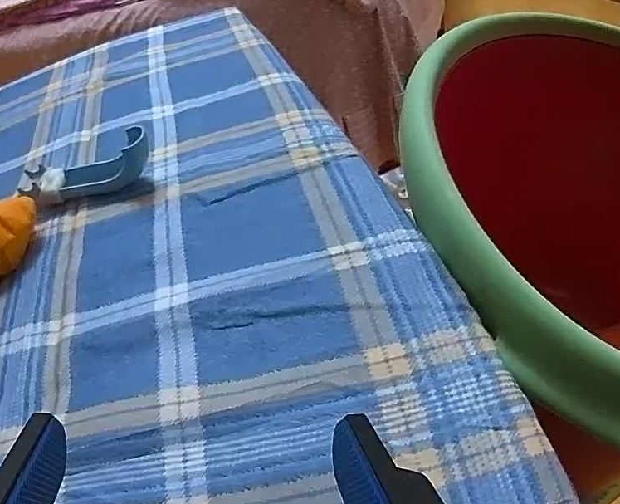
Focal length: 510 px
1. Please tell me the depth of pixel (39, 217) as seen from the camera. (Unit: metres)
about 0.23m
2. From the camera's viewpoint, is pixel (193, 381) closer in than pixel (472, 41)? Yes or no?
yes
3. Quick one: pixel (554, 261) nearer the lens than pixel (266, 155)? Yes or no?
no
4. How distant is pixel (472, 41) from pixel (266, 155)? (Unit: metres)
about 0.13m
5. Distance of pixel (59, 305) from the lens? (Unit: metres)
about 0.19m
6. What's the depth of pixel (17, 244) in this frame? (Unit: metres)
about 0.21m
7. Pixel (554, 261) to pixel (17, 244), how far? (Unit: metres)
about 0.37m
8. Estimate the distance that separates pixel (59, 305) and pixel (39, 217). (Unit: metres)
about 0.07m
